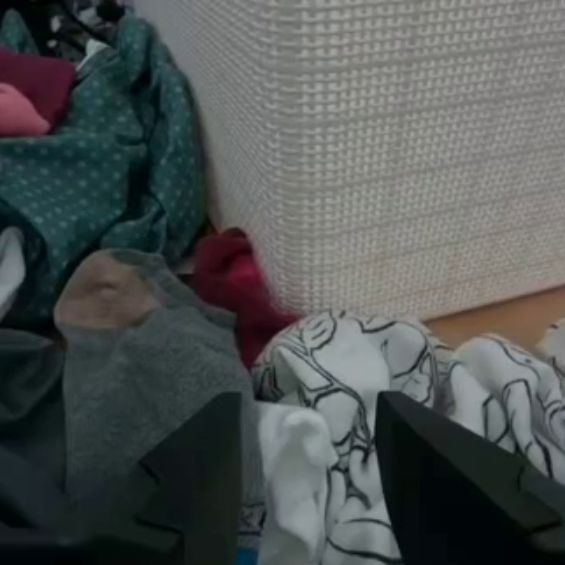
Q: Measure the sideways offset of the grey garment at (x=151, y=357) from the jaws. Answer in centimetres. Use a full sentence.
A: The side offset from the fingertips to the grey garment at (x=151, y=357) works out to 5.3 cm left.
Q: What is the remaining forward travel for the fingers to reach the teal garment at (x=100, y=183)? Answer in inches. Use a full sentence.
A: Ignoring sideways offset, the teal garment at (x=100, y=183) is ahead of the fingertips along the gripper's pointing direction by 8.3 in.
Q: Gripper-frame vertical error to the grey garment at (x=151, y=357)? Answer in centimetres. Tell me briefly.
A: Move 3.8 cm down.
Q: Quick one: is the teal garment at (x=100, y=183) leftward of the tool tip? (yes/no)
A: Yes
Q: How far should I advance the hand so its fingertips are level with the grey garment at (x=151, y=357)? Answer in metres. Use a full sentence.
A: Depth-wise, along the approach, the grey garment at (x=151, y=357) lies in front of the fingers by 0.111 m.
